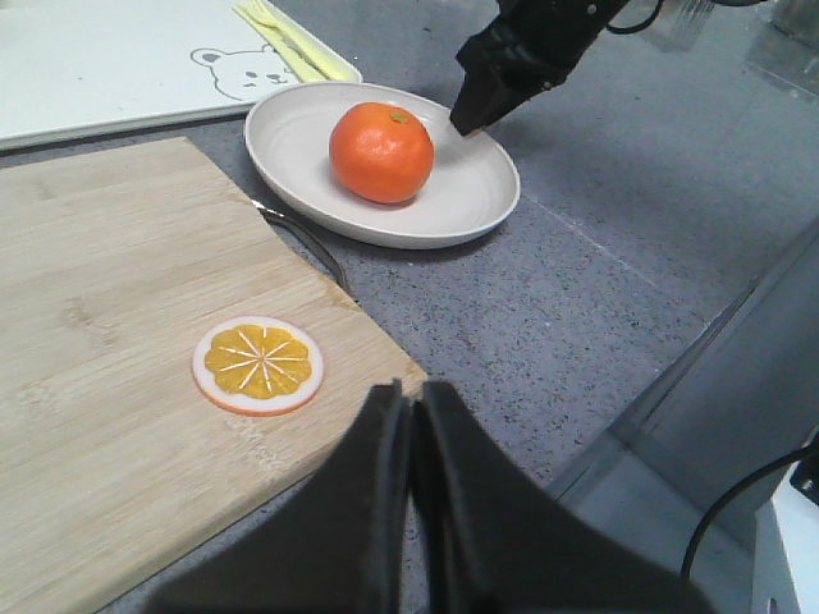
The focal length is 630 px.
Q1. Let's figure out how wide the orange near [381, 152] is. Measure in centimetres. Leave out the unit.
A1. 7.0

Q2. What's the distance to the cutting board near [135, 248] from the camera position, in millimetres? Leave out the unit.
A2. 327

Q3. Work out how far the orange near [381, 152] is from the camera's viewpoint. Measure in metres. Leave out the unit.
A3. 0.402

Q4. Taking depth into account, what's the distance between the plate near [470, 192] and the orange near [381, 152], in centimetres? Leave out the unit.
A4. 9.8

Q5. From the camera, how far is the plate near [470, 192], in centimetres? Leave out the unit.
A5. 47.5

